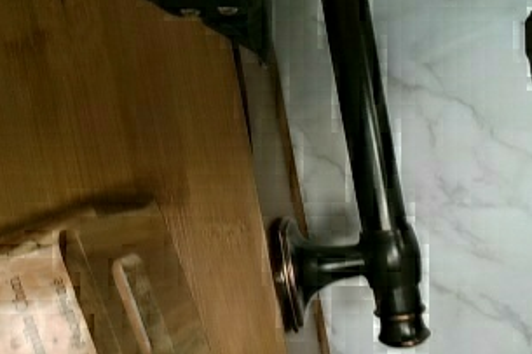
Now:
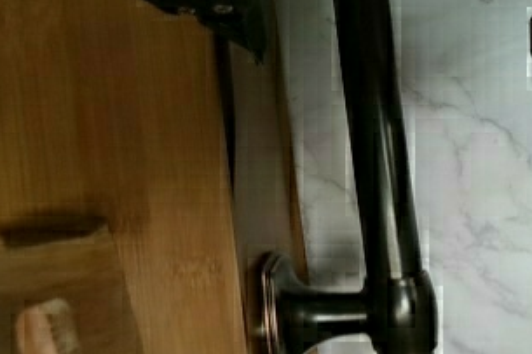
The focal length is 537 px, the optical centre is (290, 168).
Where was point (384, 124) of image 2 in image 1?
[370, 106]
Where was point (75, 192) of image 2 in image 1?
[126, 175]
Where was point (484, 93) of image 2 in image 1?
[449, 74]
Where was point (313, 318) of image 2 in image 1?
[322, 266]
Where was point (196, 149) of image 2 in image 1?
[223, 134]
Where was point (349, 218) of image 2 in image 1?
[341, 189]
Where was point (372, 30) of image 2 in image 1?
[355, 29]
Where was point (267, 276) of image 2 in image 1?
[283, 235]
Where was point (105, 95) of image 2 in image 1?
[145, 95]
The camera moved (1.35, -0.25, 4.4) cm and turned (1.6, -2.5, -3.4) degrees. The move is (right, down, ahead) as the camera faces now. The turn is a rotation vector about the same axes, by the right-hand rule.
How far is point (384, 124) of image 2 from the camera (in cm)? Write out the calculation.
Same point in image 1: (370, 106)
Lens distortion: small
Corrected for the turn = (370, 106) rotated by (-1.6, 2.5, 3.4) degrees = (397, 126)
Shift in x = 397 - 384 = 13 px
Pixels from centre = 397 - 290 = 107 px
Depth = (focal length · move right - pixels from centre · move ahead) / shift = (537 · 1.35 - 107 · 4.4) / 13 = (724.95 - 470.8) / 13 = 254.15 / 13 = 19.6 cm
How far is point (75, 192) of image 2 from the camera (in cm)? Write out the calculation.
Same point in image 1: (126, 175)
Lens distortion: small
Corrected for the turn = (126, 175) rotated by (-1.6, 2.5, 3.4) degrees = (151, 181)
Shift in x = 151 - 75 = 76 px
Pixels from centre = 151 - 290 = -139 px
Depth = (focal length · move right - pixels from centre · move ahead) / shift = (537 · 1.35 - (-139) · 4.4) / 76 = (724.95 - (-611.6)) / 76 = 1336.55 / 76 = 17.6 cm
